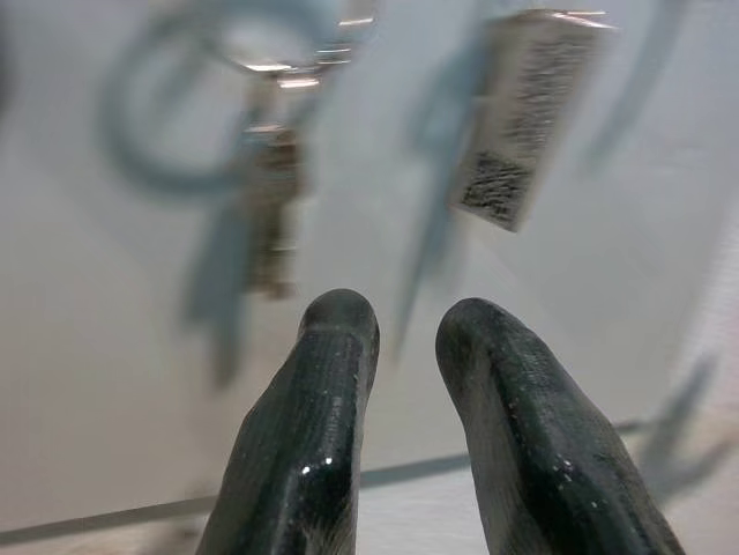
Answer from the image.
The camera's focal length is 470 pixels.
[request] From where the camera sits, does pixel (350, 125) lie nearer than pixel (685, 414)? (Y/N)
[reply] Y.
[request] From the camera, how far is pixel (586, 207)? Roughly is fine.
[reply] Seen from the camera, pixel (586, 207) lies at a depth of 14cm.
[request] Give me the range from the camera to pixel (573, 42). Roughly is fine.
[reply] Pixel (573, 42) has a depth from the camera of 12cm.
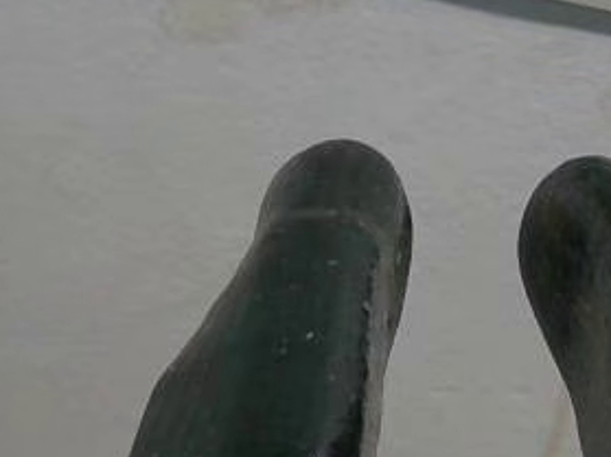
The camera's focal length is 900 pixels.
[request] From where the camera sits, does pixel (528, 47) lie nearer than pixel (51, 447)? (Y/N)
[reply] Y.
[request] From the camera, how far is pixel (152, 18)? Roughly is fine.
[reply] Seen from the camera, pixel (152, 18) lies at a depth of 39cm.
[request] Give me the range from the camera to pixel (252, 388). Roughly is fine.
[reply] Pixel (252, 388) has a depth from the camera of 6cm.
